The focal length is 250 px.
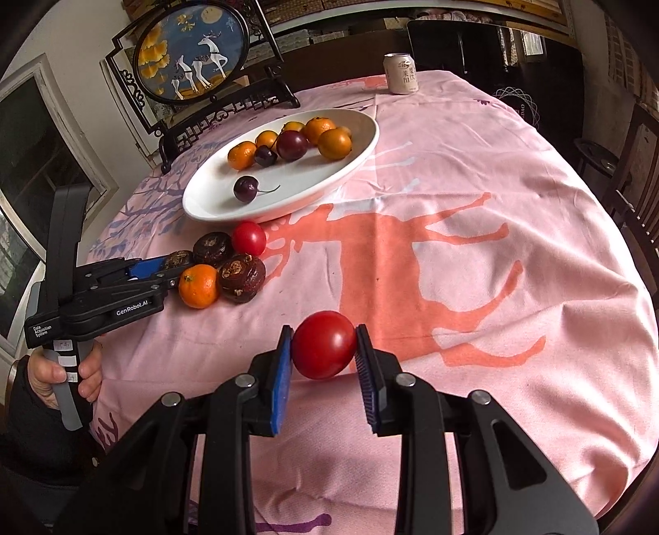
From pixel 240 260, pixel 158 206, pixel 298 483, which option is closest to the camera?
pixel 298 483

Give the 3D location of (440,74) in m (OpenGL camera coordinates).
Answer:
(0.303, 0.514, -0.471)

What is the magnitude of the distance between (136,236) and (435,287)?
0.45 meters

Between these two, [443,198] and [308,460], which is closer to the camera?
[308,460]

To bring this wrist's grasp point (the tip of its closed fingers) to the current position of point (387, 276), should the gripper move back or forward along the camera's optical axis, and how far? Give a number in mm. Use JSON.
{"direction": "forward", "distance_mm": 40}

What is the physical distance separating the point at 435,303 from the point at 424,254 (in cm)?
4.0

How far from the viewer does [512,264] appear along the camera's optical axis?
13.8 centimetres

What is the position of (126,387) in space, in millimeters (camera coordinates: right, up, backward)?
(-183, -109, -159)

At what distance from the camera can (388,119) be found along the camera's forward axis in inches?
12.75

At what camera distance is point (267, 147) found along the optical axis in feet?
0.98

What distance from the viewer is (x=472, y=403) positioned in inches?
2.38

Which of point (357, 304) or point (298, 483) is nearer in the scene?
point (298, 483)

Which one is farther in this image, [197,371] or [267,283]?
[267,283]

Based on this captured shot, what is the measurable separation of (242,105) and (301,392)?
676mm

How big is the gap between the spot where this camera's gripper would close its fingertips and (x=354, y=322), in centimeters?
3.1

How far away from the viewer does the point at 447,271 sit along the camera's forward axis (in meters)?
0.15

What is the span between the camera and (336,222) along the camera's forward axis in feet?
0.72

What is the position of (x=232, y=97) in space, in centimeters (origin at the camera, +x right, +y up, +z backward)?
(-24.0, 44.0, -50.8)

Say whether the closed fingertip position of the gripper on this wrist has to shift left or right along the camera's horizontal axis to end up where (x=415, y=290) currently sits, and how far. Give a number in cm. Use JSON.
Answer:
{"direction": "right", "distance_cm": 5.6}

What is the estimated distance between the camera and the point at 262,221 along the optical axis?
22.2 cm

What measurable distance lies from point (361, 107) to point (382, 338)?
1.347 feet

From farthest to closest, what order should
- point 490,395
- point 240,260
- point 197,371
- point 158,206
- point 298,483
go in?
point 158,206 → point 240,260 → point 197,371 → point 298,483 → point 490,395

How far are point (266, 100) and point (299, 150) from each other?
414 mm

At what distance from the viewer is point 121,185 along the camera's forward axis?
3.460 ft

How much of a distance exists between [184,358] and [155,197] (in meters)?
0.42

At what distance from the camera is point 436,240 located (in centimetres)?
17.3

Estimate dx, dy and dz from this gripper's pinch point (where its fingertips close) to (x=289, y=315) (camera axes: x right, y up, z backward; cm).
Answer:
(-2.7, 0.4, -4.4)
